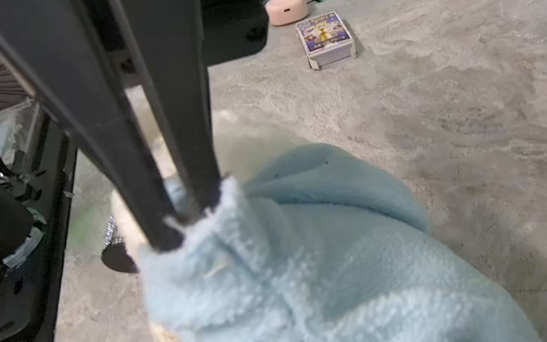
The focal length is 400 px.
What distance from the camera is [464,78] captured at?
400 mm

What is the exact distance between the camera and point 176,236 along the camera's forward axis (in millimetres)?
87

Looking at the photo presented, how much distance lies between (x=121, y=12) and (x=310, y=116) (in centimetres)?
36.0

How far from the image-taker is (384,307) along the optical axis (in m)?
0.077

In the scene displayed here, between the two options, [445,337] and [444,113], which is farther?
[444,113]

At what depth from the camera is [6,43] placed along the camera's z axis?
0.084 metres

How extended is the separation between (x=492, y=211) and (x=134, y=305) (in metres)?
0.288

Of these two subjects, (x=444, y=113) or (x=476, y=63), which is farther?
(x=476, y=63)

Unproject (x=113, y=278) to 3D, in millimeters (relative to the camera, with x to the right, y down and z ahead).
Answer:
(-125, 84, 375)

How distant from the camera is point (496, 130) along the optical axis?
0.335 metres

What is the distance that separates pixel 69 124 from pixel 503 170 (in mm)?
315

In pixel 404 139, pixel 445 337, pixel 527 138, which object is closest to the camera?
pixel 445 337

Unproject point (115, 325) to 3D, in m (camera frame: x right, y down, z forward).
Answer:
(-0.113, 0.110, 0.341)

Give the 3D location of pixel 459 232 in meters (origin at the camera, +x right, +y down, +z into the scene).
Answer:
(0.142, 0.044, 0.280)

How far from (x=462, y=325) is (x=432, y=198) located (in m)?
0.254

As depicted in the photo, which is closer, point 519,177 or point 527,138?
point 519,177

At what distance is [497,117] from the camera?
345 millimetres

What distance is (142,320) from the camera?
334 millimetres

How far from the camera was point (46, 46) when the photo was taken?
0.280 feet

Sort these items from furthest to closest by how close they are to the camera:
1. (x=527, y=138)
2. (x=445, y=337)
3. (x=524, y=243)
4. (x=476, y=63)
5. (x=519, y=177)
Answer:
(x=476, y=63), (x=527, y=138), (x=519, y=177), (x=524, y=243), (x=445, y=337)

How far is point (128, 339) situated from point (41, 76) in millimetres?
283

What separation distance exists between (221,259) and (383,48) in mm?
459

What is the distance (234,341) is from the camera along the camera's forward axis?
3.27 inches
